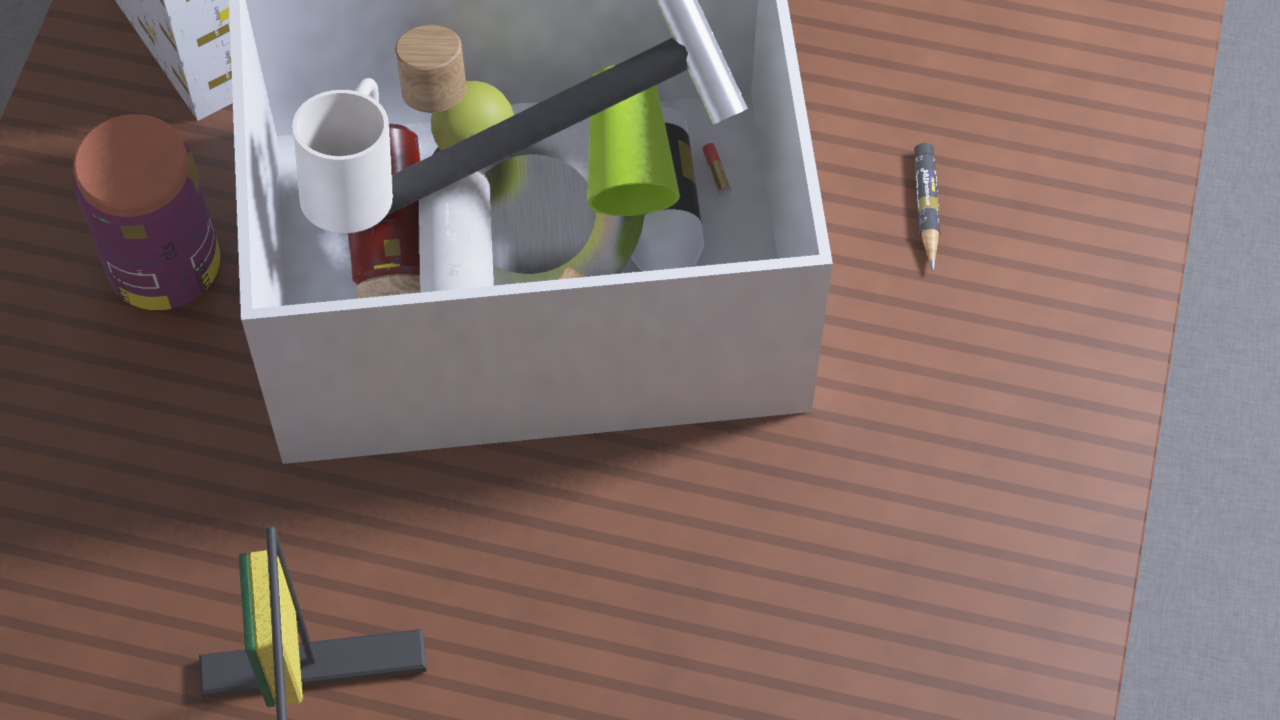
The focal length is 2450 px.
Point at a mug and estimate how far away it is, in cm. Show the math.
Position in the image: (343, 180)
Edges: (337, 90), (351, 232)
Size in pixels = sqrt((351 - 337)^2 + (232 - 90)^2) = 143 px
Real size ≈ 10.2 cm
Distance = focal length * real size / size in pixels = 2450 * 10.2 / 143 = 174.8 cm
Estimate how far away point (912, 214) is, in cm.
193.8
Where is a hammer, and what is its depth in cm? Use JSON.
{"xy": [585, 102], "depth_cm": 173.2}
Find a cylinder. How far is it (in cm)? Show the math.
Position in the image: (431, 68)
Edges: (424, 26), (437, 111)
Size in pixels = sqrt((437 - 424)^2 + (111 - 26)^2) = 86 px
Real size ≈ 6.4 cm
Distance = focal length * real size / size in pixels = 2450 * 6.4 / 86 = 182.3 cm
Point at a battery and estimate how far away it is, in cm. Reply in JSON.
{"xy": [716, 168], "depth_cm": 194.2}
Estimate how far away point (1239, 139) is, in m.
2.976
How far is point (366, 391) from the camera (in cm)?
174.7
